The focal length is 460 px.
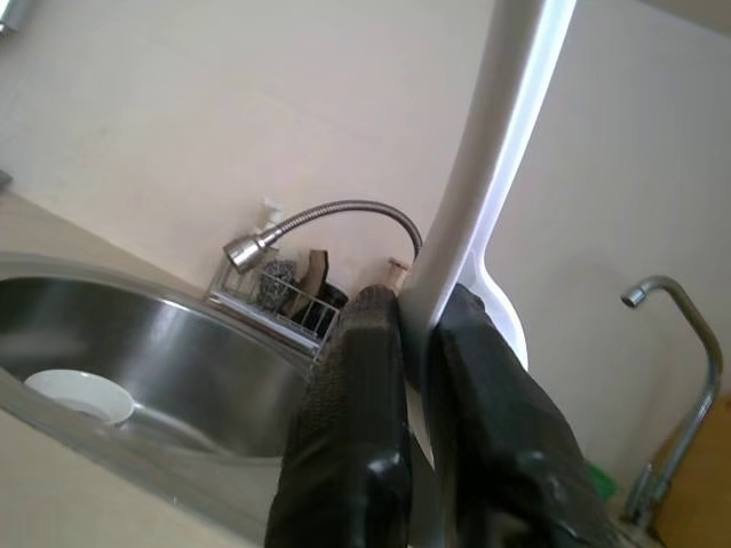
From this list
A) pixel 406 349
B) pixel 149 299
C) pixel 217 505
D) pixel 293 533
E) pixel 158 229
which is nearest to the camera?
pixel 293 533

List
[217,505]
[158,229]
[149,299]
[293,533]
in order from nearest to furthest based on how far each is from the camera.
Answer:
[293,533] → [217,505] → [149,299] → [158,229]

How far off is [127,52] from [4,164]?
30.9 cm

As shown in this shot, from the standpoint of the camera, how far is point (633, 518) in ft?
2.091

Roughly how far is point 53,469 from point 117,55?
84.2cm

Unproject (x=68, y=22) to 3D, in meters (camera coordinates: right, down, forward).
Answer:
(-0.550, -0.466, 0.849)

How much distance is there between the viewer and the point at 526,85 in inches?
2.45

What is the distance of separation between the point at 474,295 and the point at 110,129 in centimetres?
93.3

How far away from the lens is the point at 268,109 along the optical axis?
2.622 feet

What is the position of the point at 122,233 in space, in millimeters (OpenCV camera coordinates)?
(-429, -71, 816)

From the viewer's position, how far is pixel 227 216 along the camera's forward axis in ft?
2.596

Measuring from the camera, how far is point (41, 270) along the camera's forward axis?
1.736ft

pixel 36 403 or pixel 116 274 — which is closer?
pixel 36 403

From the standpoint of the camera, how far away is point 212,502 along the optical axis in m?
0.263

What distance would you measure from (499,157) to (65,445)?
0.285 m

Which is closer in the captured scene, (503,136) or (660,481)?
(503,136)

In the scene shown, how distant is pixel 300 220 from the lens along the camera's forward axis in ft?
1.850

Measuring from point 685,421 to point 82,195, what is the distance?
3.401 ft

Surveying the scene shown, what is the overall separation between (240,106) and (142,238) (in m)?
0.288

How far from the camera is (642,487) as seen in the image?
2.135ft

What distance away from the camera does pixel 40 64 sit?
853 millimetres

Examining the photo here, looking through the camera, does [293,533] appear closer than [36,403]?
Yes

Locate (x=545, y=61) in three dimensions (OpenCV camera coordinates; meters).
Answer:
(0.024, -0.029, 0.062)
